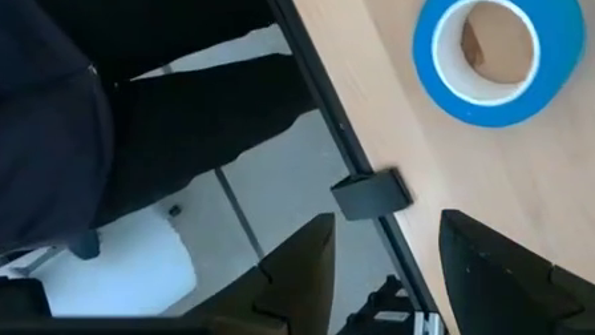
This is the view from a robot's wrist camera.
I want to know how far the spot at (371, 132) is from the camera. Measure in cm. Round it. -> 24cm from the camera.
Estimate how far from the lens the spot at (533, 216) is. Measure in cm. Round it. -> 19cm or so.
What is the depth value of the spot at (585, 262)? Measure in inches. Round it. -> 7in from the camera.
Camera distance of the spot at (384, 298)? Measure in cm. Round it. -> I'd estimate 51cm.
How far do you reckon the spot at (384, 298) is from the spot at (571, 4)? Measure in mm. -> 432mm or so.
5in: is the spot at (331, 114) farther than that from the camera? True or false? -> True
